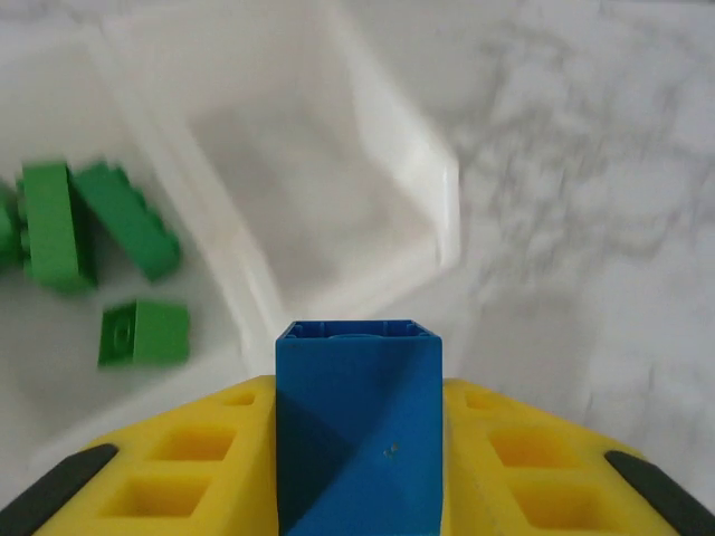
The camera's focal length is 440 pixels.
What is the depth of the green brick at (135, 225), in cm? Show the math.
True size ≈ 6.7 cm
Opposite edges: (89, 168), (171, 270)
Apparent size = √((171 − 89)² + (270 − 168)²) = 131 px
Distance from the camera = focal length × true size / apparent size = 440 × 6.7 / 131 = 22.5 cm
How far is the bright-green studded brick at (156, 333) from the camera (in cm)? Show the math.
True size ≈ 4.2 cm
Opposite edges: (102, 333), (188, 333)
Apparent size = 188 − 102 = 86 px
Distance from the camera = focal length × true size / apparent size = 440 × 4.2 / 86 = 21.5 cm
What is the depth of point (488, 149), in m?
0.330
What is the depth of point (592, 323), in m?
0.300
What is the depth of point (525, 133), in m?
0.343
